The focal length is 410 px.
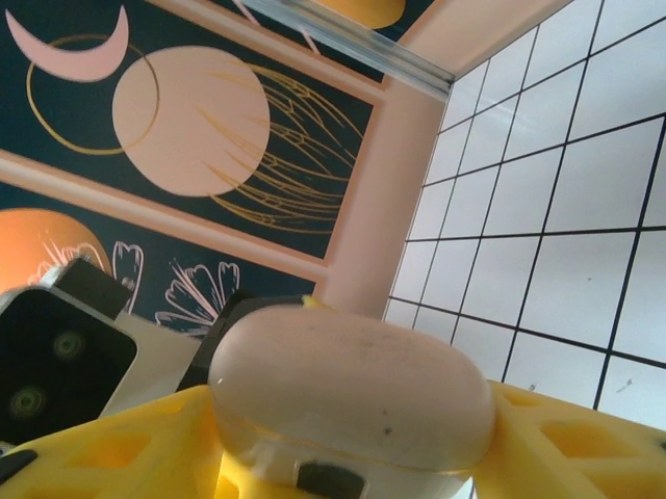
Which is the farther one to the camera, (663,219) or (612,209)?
(612,209)

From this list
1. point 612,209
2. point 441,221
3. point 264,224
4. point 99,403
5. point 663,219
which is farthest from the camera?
point 264,224

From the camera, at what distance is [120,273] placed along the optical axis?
657 millimetres

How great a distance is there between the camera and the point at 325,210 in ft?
2.46

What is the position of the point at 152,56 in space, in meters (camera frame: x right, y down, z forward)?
(-0.295, -0.323, 0.667)

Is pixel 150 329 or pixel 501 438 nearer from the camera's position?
pixel 501 438

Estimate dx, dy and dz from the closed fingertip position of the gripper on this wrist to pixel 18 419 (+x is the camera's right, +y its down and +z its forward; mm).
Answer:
(-89, 11, 19)

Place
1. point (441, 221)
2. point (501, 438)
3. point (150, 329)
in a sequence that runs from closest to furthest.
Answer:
point (501, 438)
point (150, 329)
point (441, 221)

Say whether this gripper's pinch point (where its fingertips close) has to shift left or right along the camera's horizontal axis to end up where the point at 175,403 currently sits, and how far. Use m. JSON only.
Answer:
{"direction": "left", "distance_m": 0.033}

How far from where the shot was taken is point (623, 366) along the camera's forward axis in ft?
0.99

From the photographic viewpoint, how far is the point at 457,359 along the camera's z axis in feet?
0.25

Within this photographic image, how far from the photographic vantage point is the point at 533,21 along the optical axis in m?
0.56

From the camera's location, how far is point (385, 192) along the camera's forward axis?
777 millimetres

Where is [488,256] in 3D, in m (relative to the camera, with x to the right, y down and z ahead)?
(0.185, 0.003, 0.487)

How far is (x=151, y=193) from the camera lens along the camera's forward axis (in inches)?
26.35

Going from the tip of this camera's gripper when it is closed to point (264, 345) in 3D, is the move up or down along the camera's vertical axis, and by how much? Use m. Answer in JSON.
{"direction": "up", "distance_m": 0.018}

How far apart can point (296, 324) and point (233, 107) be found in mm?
703

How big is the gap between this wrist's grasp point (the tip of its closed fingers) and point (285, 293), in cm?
64.4

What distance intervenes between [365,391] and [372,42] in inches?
31.28

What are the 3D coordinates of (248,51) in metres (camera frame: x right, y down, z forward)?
(-0.147, -0.352, 0.710)

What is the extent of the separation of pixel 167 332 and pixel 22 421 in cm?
5.6

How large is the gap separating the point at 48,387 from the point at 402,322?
0.55m

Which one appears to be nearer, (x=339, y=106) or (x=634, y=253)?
(x=634, y=253)

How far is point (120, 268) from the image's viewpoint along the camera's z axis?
657 mm

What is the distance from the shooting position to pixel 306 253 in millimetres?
740

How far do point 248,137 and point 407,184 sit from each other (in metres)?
0.31

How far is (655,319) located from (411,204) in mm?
479
